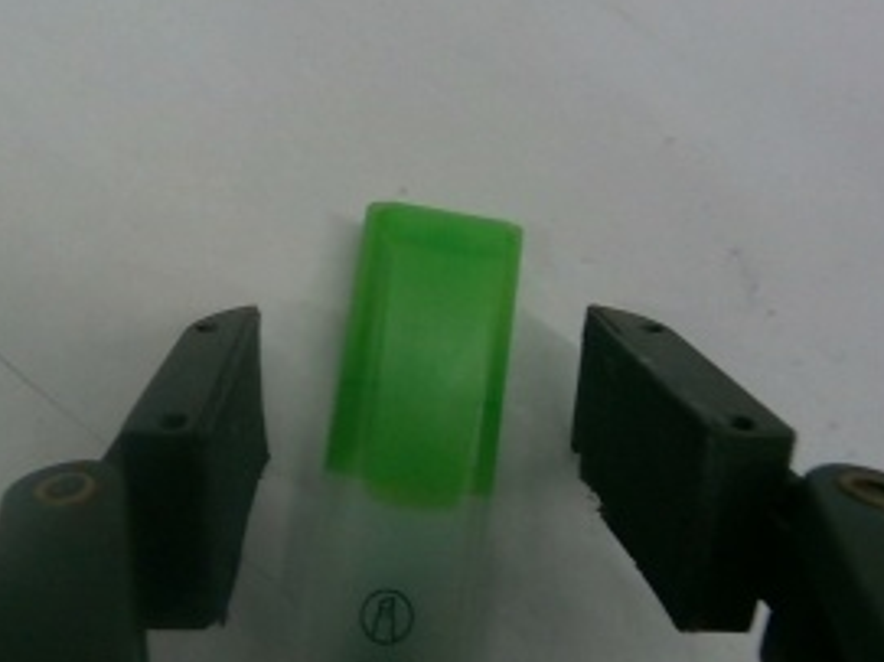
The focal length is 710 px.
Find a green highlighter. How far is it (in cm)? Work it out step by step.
Pixel: (419, 399)
Opposite edges: (327, 456), (492, 476)
Apparent size = √((492 - 327)² + (476 - 456)²) = 166 px
Physical size ≈ 2.3 cm
Depth = focal length × physical size / apparent size = 710 × 2.3 / 166 = 9.8 cm
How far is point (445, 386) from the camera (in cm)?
9.7
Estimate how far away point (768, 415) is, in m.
0.067
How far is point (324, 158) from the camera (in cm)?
11.6
